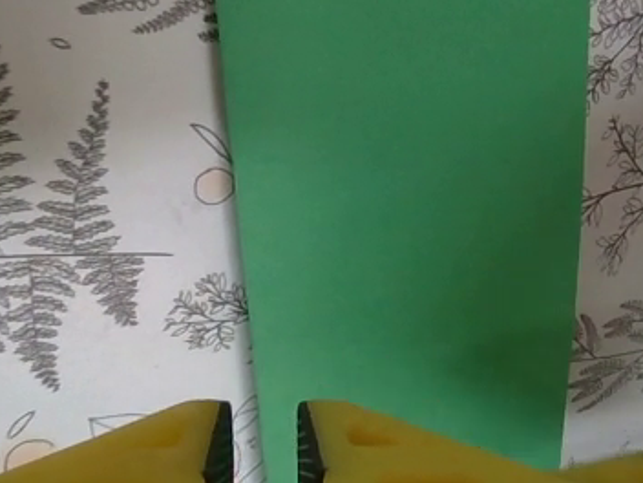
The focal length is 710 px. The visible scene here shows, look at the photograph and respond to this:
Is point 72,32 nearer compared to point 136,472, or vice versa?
point 136,472

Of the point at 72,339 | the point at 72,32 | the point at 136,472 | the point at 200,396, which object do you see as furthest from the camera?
the point at 200,396

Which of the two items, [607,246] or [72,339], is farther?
[607,246]

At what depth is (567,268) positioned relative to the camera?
20.2cm

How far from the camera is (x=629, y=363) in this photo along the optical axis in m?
0.235

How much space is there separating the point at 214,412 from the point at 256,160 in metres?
0.068

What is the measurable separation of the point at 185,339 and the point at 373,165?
0.055 meters

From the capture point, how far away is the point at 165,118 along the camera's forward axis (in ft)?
0.427

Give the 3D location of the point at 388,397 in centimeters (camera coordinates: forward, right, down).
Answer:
(18.5, 1.6, 3.9)

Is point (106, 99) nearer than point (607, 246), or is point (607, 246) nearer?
point (106, 99)

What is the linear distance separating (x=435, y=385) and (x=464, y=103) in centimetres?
7.4

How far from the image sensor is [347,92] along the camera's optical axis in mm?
147

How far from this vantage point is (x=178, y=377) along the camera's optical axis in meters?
0.153

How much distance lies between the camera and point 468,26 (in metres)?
0.156

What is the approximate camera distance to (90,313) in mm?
138

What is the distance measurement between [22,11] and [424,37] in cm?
8.3

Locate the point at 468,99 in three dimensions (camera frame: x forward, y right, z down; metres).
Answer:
(0.164, 0.033, -0.032)

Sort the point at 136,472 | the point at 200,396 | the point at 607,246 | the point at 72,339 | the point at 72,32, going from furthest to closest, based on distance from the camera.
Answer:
the point at 607,246 → the point at 200,396 → the point at 72,339 → the point at 72,32 → the point at 136,472

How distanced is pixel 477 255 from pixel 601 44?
0.060m

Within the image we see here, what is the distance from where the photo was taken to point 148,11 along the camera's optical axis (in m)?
0.121

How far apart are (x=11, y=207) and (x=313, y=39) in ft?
0.216

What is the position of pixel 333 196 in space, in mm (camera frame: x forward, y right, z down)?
(155, 2, -10)

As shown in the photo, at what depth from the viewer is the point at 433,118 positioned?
0.527ft
